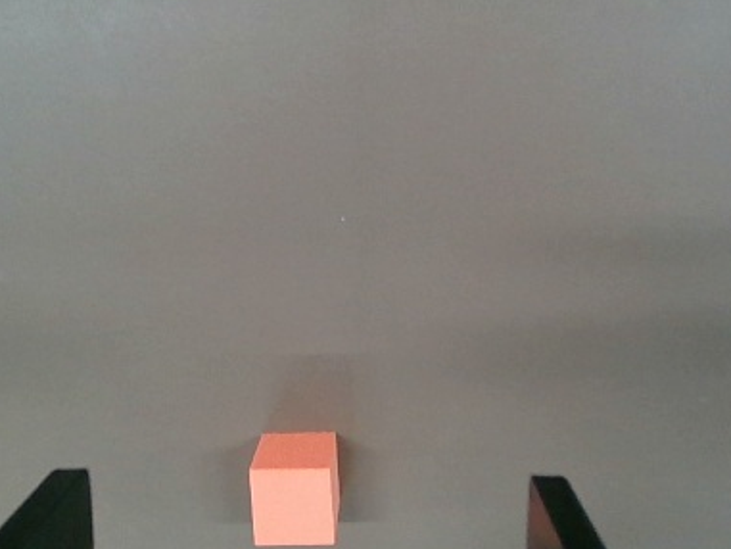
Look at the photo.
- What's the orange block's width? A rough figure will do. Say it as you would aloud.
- sixty-six millimetres
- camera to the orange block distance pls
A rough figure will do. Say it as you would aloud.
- five hundred fifty-three millimetres
